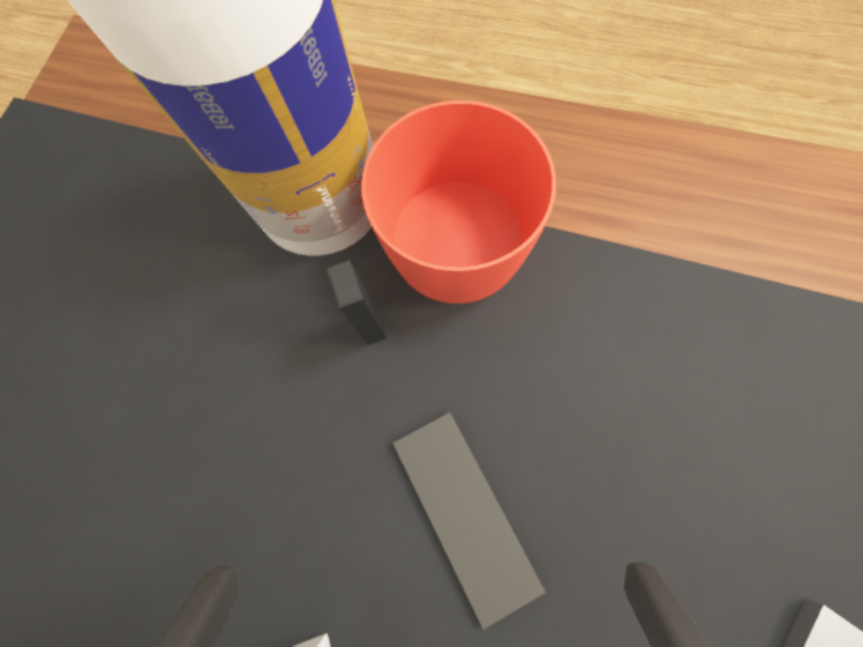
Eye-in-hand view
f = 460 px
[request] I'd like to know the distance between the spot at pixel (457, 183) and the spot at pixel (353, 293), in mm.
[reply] 100 mm.
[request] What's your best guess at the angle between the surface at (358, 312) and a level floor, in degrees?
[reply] 90 deg.
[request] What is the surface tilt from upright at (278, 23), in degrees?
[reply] 0 deg.
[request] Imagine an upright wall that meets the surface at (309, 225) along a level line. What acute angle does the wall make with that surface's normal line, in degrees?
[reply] 90 deg.
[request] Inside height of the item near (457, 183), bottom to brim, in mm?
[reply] 48 mm.
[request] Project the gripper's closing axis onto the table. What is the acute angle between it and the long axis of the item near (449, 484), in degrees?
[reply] 63 deg.
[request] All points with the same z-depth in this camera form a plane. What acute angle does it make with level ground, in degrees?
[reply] 16 deg.
